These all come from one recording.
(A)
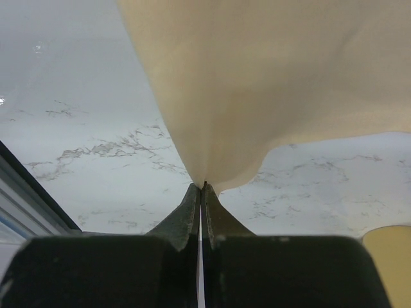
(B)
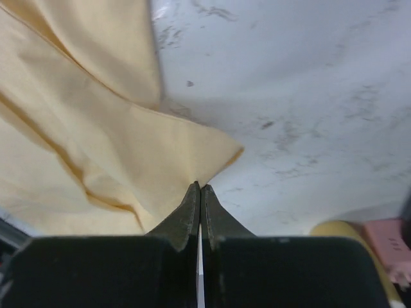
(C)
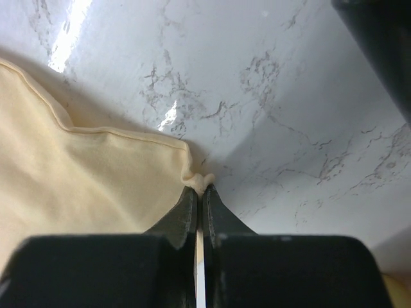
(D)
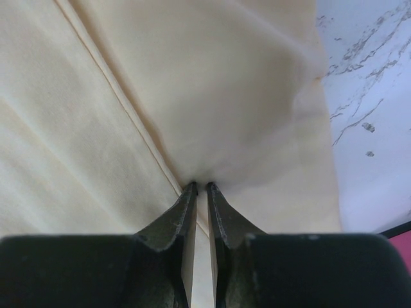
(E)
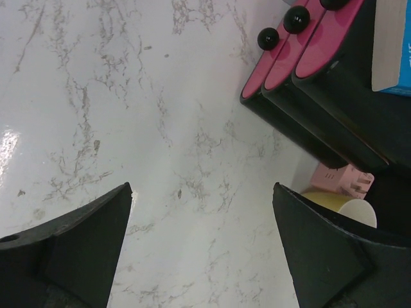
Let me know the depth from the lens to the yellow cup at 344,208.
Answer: 0.33 m.
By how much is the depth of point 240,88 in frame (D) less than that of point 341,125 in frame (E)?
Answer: 0.17 m.
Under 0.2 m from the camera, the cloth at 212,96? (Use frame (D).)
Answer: Yes.
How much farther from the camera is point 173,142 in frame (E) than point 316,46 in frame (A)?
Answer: 0.22 m.
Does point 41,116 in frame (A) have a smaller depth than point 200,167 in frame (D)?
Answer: No.
